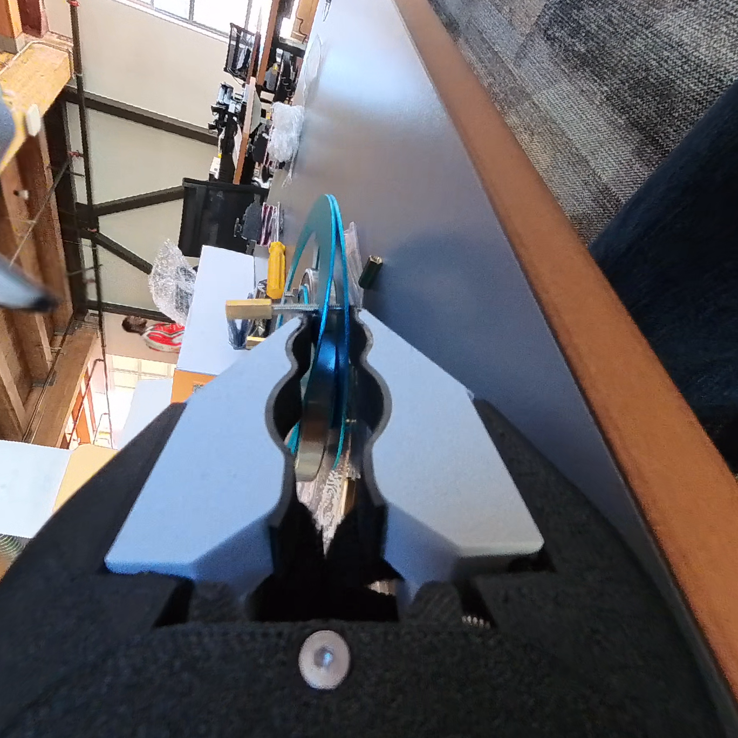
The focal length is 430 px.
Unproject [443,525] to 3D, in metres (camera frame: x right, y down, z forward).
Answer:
(0.011, 0.025, 0.071)

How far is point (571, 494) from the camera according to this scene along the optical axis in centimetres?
7.8

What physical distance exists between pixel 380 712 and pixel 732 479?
0.283 feet

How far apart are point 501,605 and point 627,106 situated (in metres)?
1.279

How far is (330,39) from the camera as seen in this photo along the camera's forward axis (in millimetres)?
386

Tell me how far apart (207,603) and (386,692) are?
2.6cm

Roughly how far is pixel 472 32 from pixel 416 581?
2.145 meters

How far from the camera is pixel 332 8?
1.313ft

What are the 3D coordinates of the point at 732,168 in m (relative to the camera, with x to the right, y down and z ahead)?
(0.171, -0.096, 0.220)

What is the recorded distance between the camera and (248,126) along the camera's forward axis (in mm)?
2306

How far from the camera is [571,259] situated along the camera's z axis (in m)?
0.125

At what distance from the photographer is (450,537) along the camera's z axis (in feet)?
0.226

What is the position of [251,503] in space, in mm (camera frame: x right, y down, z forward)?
(-20, 22, 72)

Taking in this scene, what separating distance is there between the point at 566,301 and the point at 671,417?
0.033m

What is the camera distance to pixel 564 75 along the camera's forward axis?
1212 millimetres

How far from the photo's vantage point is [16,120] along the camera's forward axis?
3.788 m

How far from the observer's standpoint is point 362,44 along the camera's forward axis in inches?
11.06
